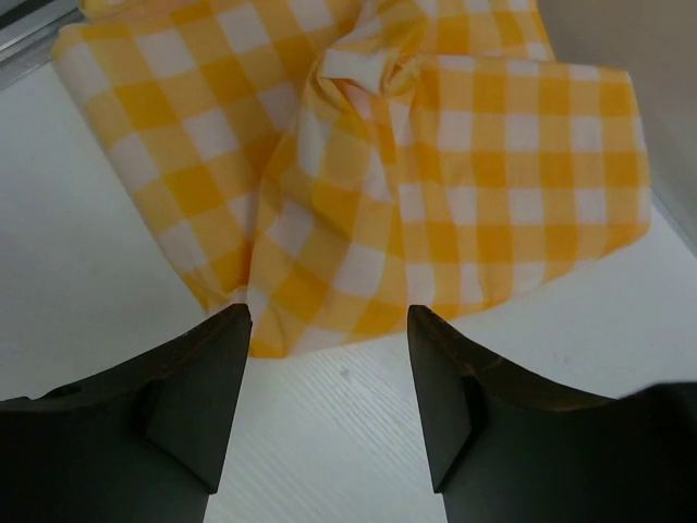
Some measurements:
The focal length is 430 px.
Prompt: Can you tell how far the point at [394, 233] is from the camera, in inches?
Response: 9.0 inches or so.

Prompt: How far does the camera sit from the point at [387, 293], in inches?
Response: The depth is 9.0 inches.

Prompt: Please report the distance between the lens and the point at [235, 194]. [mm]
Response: The camera is 241 millimetres from the point at [235, 194].

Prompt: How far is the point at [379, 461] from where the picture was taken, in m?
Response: Its depth is about 0.263 metres.

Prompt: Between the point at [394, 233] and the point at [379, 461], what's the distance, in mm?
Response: roughly 143 millimetres

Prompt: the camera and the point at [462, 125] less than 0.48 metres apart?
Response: yes

